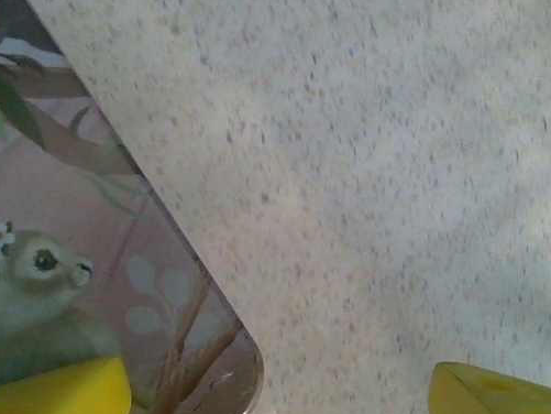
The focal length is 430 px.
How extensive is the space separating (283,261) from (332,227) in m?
0.031

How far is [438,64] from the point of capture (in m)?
0.242

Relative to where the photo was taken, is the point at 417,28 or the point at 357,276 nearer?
the point at 357,276

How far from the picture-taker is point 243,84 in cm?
20.0

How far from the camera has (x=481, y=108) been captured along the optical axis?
25.1 centimetres

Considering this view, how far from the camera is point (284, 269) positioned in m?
0.199

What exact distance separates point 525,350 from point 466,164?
11.4cm

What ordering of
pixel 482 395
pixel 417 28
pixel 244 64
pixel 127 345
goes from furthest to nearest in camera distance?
pixel 417 28 > pixel 244 64 > pixel 127 345 > pixel 482 395

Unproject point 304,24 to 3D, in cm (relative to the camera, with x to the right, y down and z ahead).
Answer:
(1.4, -9.0, 21.4)

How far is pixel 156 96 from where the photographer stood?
186mm

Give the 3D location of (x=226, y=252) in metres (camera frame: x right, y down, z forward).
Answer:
(-0.022, 0.020, 0.190)

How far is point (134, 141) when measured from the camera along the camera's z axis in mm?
180

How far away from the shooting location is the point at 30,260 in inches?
3.52

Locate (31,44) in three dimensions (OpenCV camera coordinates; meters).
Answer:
(-0.055, -0.036, 0.096)

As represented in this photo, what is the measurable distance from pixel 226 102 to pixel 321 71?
5.3 centimetres

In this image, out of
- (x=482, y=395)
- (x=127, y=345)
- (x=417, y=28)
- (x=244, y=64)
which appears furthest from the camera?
(x=417, y=28)

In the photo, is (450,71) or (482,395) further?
(450,71)

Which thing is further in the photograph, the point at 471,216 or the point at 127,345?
the point at 471,216

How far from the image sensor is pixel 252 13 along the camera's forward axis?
0.205 meters

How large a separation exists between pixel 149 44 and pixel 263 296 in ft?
0.398

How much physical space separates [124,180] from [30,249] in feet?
0.082

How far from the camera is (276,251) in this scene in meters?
0.198

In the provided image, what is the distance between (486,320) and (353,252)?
0.094 m
